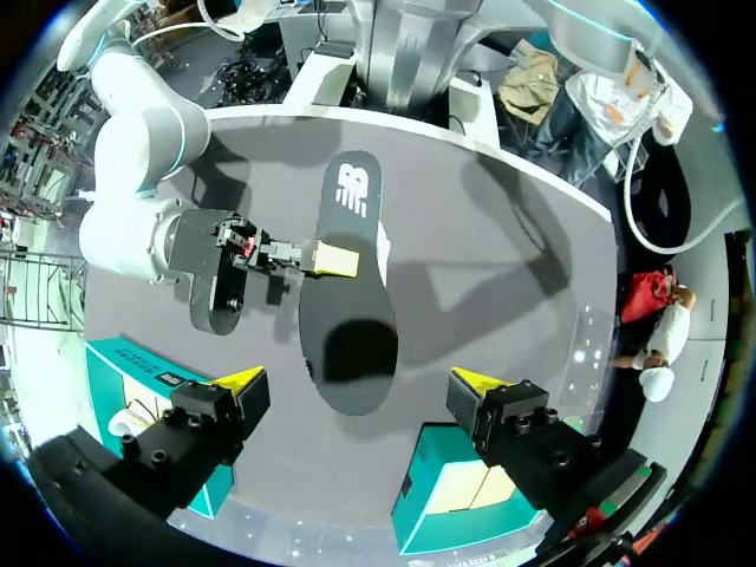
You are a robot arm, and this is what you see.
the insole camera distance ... 222 mm
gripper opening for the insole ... 76 mm
